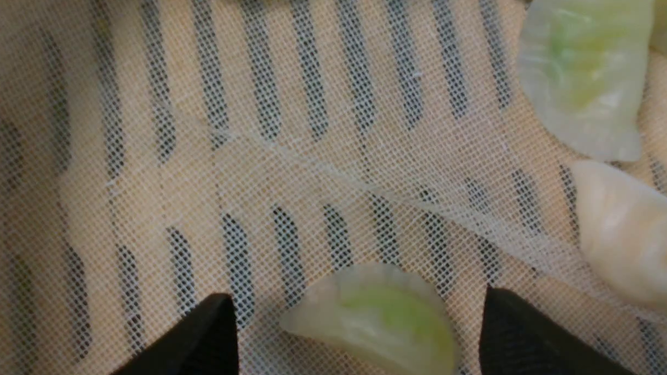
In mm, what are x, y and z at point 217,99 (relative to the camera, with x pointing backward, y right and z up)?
(-135, -31, 24)

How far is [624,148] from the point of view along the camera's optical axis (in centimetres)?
13.0

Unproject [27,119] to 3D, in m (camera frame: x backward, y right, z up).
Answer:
(-0.128, -0.079, 0.018)

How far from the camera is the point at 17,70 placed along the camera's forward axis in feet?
0.42

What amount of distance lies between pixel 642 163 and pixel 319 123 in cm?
9.3

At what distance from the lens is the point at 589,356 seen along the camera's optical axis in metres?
0.09

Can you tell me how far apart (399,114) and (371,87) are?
0.01 metres

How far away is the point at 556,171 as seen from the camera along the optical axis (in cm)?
14.1

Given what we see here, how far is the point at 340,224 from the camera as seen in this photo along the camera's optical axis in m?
0.13

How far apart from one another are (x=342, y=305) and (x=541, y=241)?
0.06 meters

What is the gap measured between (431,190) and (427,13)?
51mm

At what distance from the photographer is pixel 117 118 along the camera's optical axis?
131 mm

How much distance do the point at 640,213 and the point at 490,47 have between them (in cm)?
6.0

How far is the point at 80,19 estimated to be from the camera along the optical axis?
133mm

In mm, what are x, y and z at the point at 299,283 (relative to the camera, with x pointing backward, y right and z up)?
(-130, -9, -25)

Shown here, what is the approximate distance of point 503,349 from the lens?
10.6 centimetres

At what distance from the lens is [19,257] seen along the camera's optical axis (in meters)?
0.12

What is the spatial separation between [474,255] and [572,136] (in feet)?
0.13
